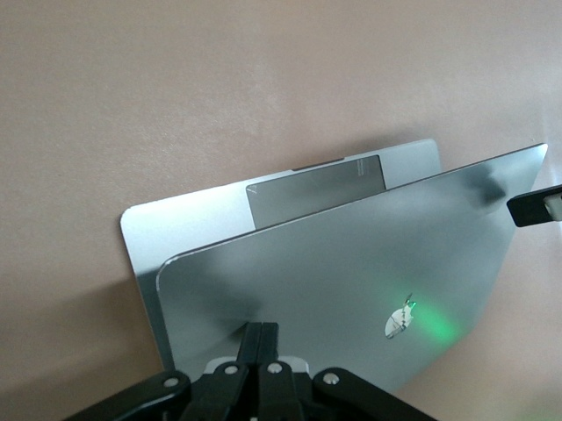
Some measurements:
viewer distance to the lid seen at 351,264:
0.203 meters
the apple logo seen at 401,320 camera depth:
0.262 meters
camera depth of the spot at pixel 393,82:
0.330 meters
